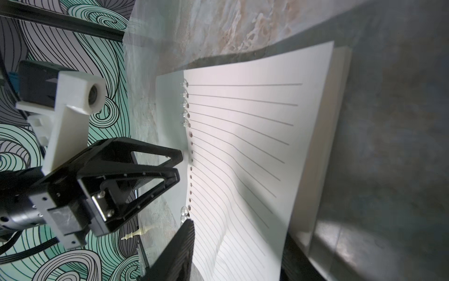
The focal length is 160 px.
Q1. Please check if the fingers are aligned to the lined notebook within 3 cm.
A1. no

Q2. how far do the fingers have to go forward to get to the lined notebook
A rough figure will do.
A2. 3 cm or so.

